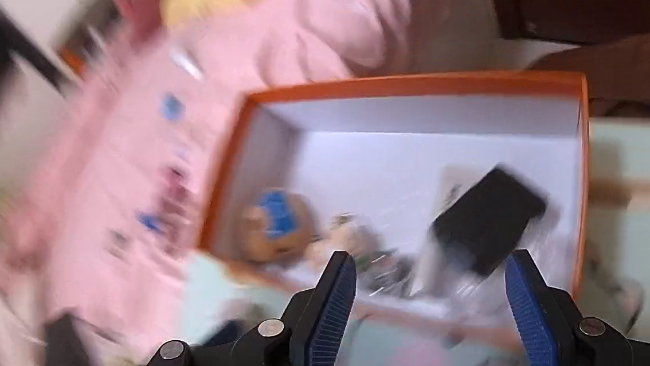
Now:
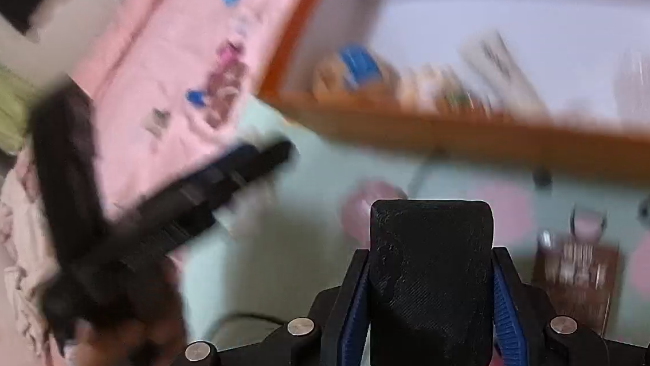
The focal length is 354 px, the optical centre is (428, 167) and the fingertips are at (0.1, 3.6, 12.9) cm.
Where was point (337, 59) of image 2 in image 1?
[262, 205]
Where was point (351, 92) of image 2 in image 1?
[274, 242]
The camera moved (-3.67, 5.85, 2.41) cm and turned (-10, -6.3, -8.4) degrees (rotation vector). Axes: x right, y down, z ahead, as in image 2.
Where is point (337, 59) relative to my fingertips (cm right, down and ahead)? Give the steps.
Match in image 1: (262, 205)
Lens distortion: too large to triangulate
Depth ≈ 21.3 cm
Right of the camera ≈ -5.8 cm
Down from the camera ≈ -6.9 cm
Offset = (right, down, depth) - fingertips = (-5.8, -6.9, 21.3) - (0.1, 3.6, 12.9) = (-5.9, -10.5, 8.4) cm
Between the fingers? no
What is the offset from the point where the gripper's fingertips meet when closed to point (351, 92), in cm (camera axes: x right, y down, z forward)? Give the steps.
Match in image 1: (274, 242)
Lens distortion: too large to triangulate
Depth ≈ 20.6 cm
Right of the camera ≈ -4.6 cm
Down from the camera ≈ -4.6 cm
Offset = (right, down, depth) - fingertips = (-4.6, -4.6, 20.6) - (0.1, 3.6, 12.9) = (-4.7, -8.2, 7.7) cm
Between the fingers? no
